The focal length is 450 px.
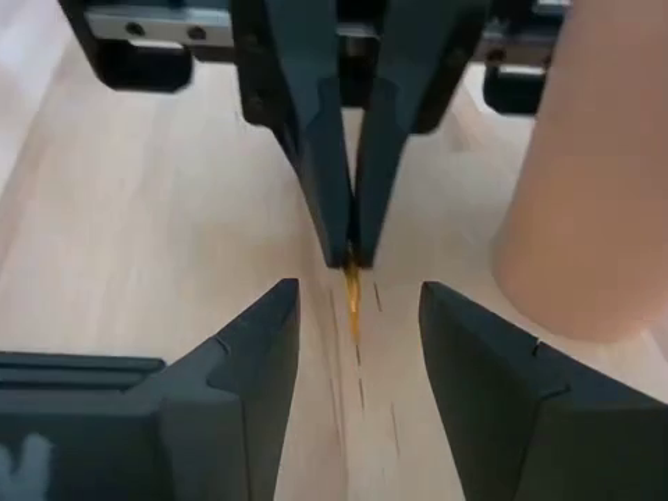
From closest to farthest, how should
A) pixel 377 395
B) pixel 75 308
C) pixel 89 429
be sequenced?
pixel 89 429
pixel 377 395
pixel 75 308

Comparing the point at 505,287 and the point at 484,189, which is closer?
the point at 505,287

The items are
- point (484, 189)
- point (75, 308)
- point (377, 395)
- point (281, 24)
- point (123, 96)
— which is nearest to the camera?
point (281, 24)

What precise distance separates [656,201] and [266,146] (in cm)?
16.1

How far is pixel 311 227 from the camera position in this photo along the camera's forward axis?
0.613 feet

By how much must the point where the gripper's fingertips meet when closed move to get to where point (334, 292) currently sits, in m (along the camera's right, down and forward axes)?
(-0.008, -0.003, 0.059)

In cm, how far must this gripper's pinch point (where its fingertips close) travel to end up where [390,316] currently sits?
5.4

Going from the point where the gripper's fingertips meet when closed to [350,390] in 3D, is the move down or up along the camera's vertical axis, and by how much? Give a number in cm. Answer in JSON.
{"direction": "down", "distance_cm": 2.6}

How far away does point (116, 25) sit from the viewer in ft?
0.470

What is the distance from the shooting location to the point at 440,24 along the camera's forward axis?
0.409 ft

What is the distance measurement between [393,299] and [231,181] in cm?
9.2

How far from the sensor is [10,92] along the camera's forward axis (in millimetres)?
250

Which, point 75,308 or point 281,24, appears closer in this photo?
point 281,24

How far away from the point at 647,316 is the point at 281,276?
12.2cm

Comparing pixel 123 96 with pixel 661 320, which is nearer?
pixel 661 320

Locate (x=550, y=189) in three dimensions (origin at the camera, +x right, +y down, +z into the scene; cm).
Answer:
(6.0, -1.7, 12.7)

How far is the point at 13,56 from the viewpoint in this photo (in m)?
0.273

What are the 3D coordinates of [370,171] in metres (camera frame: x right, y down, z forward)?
(0.010, -0.021, 0.120)

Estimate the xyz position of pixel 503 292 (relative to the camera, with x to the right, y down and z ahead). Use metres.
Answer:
(0.062, 0.016, 0.167)

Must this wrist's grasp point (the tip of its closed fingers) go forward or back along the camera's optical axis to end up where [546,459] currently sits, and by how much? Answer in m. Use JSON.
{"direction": "back", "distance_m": 0.052}

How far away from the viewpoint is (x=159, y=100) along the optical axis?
0.794ft

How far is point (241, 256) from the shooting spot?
0.586ft

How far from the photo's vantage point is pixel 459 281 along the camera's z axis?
0.170 metres

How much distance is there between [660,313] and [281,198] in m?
0.143

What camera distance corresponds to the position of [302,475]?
0.131 meters

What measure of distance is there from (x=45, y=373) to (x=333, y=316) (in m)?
0.099

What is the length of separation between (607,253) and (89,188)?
204 mm
